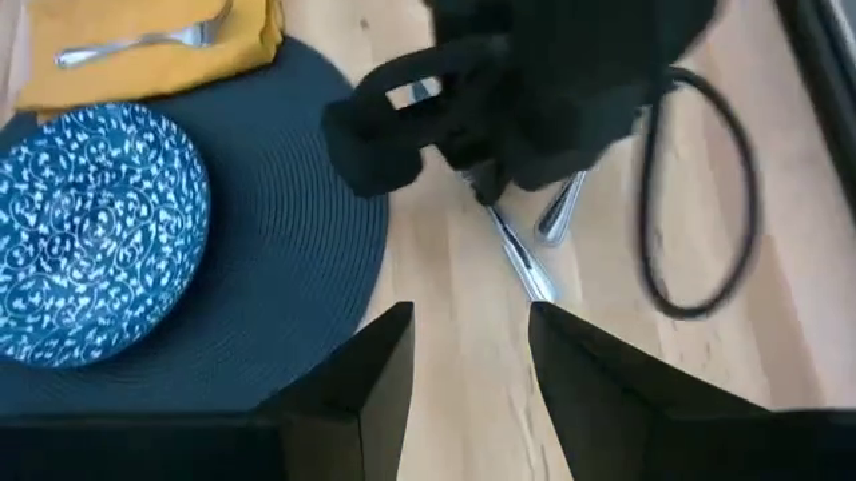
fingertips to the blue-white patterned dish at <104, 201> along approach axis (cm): 25
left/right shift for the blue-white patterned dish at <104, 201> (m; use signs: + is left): 0.28
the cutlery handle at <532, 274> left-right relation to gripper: right
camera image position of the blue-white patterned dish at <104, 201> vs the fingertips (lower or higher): higher
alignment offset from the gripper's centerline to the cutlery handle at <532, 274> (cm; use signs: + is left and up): [-6, -7]
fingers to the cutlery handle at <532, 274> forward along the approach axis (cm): 18
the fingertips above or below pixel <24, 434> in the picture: above
